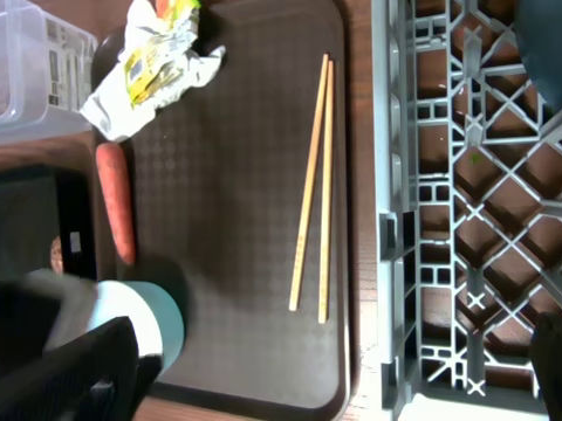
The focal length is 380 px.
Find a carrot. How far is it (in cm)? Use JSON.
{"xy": [111, 158], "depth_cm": 40.3}
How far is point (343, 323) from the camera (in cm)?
34.7
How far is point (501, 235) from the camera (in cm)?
28.4
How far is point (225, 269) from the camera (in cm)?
38.9
